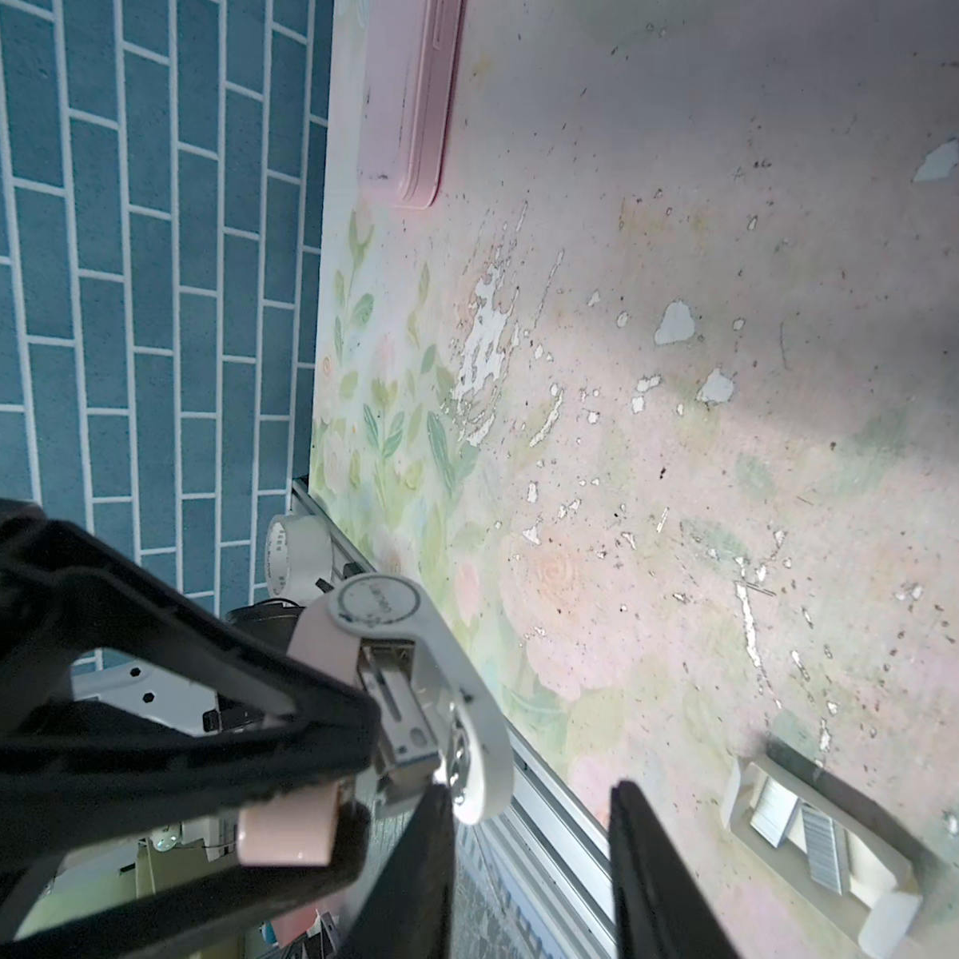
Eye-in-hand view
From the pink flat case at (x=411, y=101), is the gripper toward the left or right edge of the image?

right

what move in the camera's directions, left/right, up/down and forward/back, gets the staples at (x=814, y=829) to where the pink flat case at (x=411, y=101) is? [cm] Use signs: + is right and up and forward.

[-18.7, +37.0, +15.3]

